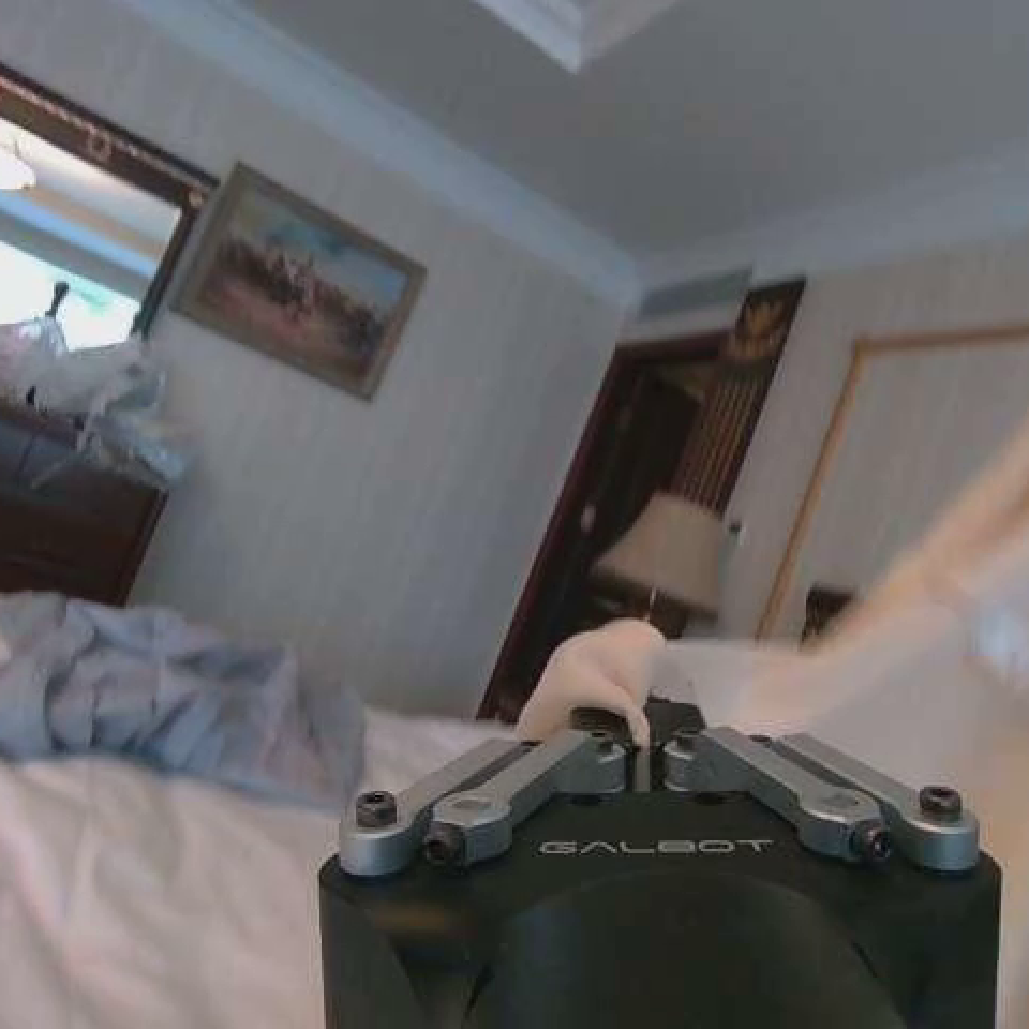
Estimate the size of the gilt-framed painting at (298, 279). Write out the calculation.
Physical span ≈ 79.9 cm
Edges: (204, 237), (403, 327)
Apparent span = sqrt((403 - 204)^2 + (327 - 237)^2) = 218 px
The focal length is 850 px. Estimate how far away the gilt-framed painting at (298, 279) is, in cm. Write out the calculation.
Depth = focal length * physical span / apparent span = 850 * 79.9 / 218 = 311.5 cm
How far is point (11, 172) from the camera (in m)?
2.748
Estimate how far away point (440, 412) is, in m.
3.611
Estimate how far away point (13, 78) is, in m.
2.693
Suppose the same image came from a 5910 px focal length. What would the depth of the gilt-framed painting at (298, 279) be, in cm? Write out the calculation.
Depth = focal length * physical span / apparent span = 5910 * 79.9 / 218 = 2166.1 cm
